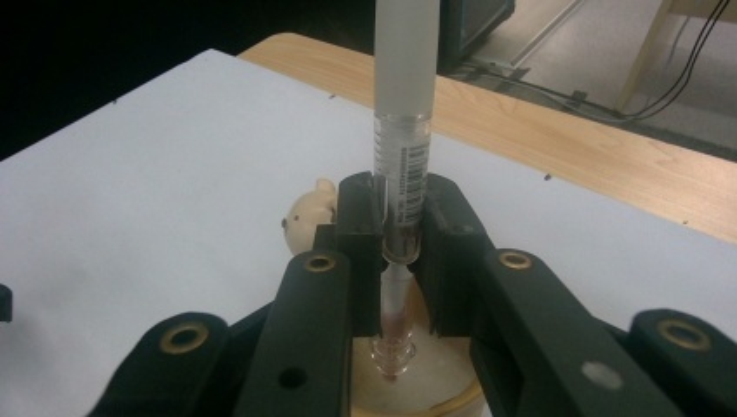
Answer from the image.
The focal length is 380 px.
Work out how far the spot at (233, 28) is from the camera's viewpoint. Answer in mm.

638 mm or so.

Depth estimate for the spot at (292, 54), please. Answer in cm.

The depth is 44.9 cm.

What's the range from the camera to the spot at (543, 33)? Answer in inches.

Roughly 68.4 in from the viewpoint.

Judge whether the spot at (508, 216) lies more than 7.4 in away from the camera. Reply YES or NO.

YES.

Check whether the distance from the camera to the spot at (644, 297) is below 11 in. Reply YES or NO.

YES.

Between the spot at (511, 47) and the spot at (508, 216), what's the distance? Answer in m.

Around 1.719 m.

